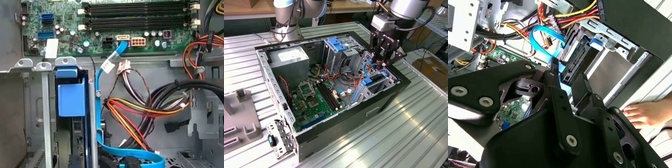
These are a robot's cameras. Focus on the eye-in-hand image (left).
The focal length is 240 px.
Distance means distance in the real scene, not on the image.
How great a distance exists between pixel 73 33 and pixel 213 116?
0.205 m

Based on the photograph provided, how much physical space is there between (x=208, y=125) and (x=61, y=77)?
20.0 cm

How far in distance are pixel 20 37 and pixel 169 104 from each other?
0.223 meters

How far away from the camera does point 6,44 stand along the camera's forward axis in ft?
0.870

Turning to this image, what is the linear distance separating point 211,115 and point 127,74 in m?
0.114

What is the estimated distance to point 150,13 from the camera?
0.325m

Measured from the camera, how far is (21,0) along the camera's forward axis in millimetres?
314

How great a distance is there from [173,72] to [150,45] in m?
0.052

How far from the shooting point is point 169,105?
329 mm

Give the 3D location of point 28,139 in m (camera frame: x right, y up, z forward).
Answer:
(-0.122, -0.082, 0.339)

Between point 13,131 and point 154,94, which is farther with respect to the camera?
point 154,94

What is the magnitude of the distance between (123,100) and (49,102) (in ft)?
0.366

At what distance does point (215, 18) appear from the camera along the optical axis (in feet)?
1.131

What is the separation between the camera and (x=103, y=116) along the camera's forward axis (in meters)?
0.341

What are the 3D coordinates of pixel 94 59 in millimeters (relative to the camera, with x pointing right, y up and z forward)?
(-26, 34, 332)

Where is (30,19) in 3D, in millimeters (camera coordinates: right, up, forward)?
(-113, 90, 316)

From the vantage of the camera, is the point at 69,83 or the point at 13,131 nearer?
the point at 69,83

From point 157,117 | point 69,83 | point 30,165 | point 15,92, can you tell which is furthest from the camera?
point 157,117

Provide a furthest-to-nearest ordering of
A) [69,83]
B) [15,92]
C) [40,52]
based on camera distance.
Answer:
1. [40,52]
2. [15,92]
3. [69,83]

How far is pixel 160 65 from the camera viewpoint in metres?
0.345

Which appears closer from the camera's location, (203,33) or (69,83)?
(69,83)

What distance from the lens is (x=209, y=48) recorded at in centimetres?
29.8

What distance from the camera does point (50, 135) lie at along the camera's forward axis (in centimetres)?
19.4
